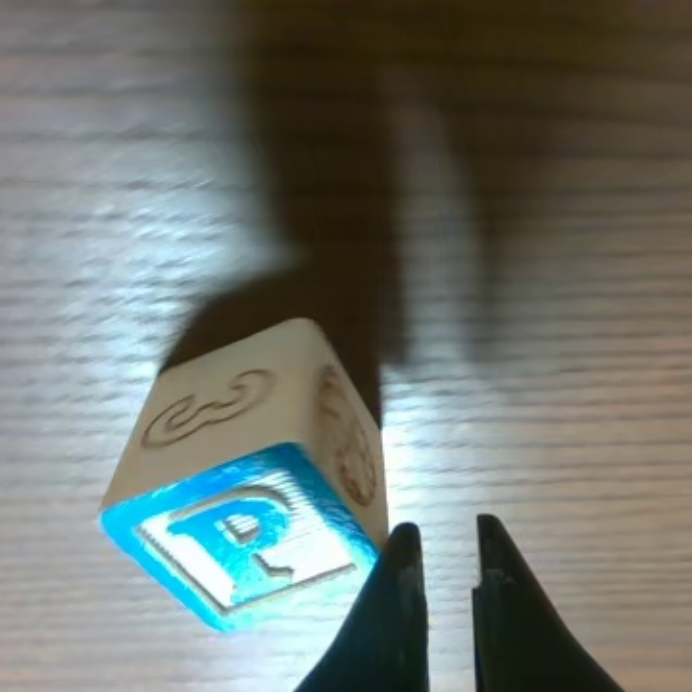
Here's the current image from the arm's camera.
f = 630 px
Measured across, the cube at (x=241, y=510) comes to 4.5 centimeters.
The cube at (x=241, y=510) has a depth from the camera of 8.4 centimeters.
